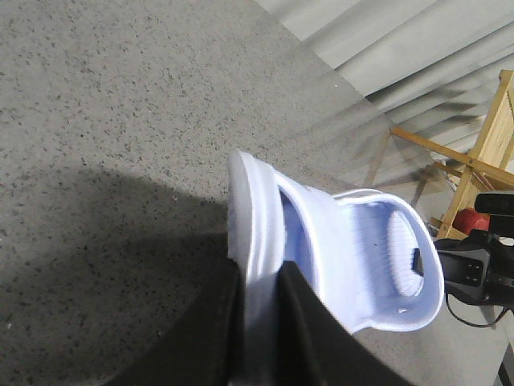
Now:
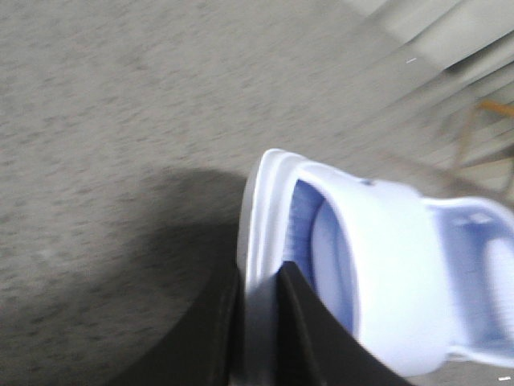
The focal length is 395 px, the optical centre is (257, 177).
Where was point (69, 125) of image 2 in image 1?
[18, 116]
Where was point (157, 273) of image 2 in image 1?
[90, 255]
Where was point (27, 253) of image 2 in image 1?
out of view
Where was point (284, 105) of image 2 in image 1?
[217, 116]
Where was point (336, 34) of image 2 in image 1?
[271, 55]
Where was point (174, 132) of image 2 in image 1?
[114, 131]
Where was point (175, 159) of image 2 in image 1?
[113, 156]
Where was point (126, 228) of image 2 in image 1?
[64, 213]
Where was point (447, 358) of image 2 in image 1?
hidden
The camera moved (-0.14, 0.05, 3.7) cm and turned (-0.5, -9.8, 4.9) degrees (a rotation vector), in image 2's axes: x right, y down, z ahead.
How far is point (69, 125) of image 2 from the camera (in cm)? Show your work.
Match in image 1: (18, 116)
Lens distortion: small
Without the rotation = (18, 116) rotated by (0.5, 9.8, -4.9) degrees = (98, 134)
Disparity in x = 98 - 69 = 29 px
Pixels from centre = 98 - 257 = -159 px
Depth = (focal length * move right - pixels from centre * move ahead) / disparity = (395 * (-0.14) - (-159) * 3.7) / 29 = (-55.3 - (-588.3)) / 29 = 533 / 29 = 18.4 cm
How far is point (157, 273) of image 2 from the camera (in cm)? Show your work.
Match in image 1: (90, 255)
Lens distortion: small
Without the rotation = (90, 255) rotated by (0.5, 9.8, -4.9) degrees = (172, 258)
Disparity in x = 172 - 157 = 15 px
Pixels from centre = 172 - 257 = -85 px
Depth = (focal length * move right - pixels from centre * move ahead) / disparity = (395 * (-0.14) - (-85) * 3.7) / 15 = (-55.3 - (-314.5)) / 15 = 259.2 / 15 = 17.3 cm
